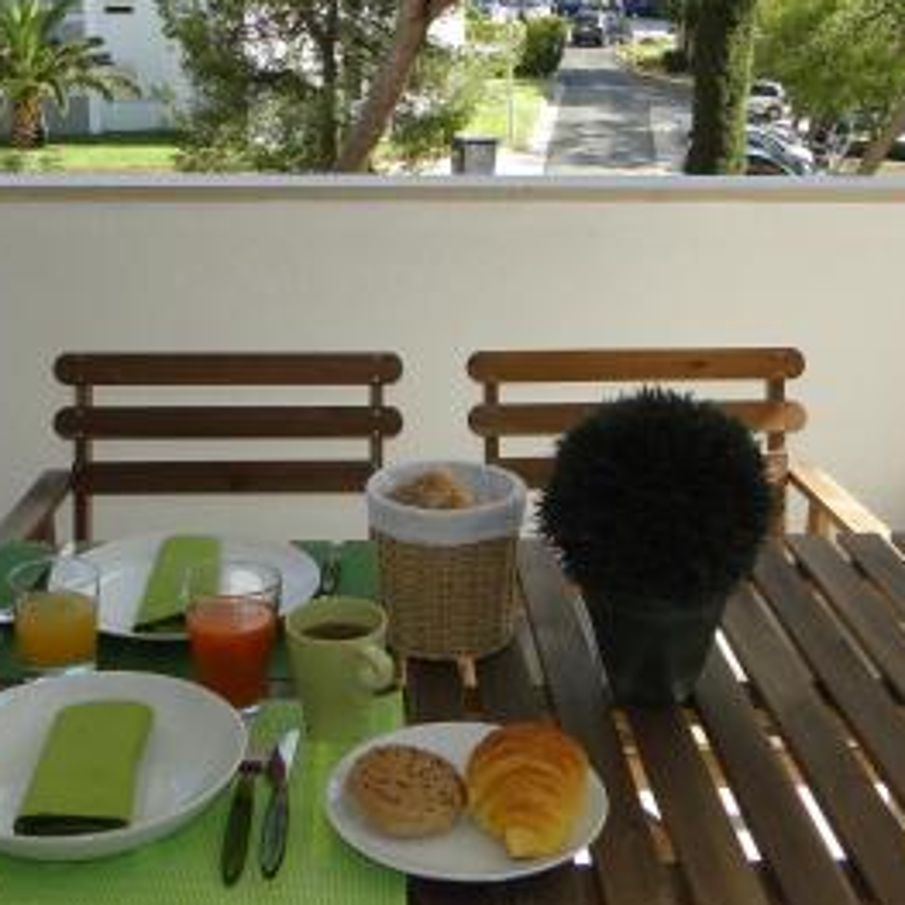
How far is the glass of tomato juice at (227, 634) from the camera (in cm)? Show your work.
Edge pixels: (255, 562), (236, 707)
Physical size ≈ 13.0 cm
Size in pixels = sqrt((255 - 236)^2 + (707 - 562)^2) = 146 px
Focal length ≈ 1340 px
Distance from the camera = focal length * physical size / size in pixels = 1340 * 13.0 / 146 = 119.3 cm
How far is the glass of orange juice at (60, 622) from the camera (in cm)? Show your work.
Edge pixels: (54, 555), (54, 672)
Physical size ≈ 10.7 cm
Size in pixels = 672 - 555 = 117 px
Distance from the camera = focal length * physical size / size in pixels = 1340 * 10.7 / 117 = 122.5 cm
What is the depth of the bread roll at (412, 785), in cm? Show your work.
Edge pixels: (344, 790), (465, 790)
Physical size ≈ 8.9 cm
Size in pixels = 465 - 344 = 121 px
Distance from the camera = focal length * physical size / size in pixels = 1340 * 8.9 / 121 = 98.6 cm
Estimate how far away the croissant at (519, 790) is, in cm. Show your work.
Edge pixels: (526, 720), (526, 860)
Physical size ≈ 10.1 cm
Size in pixels = 860 - 720 = 140 px
Distance from the camera = focal length * physical size / size in pixels = 1340 * 10.1 / 140 = 96.7 cm
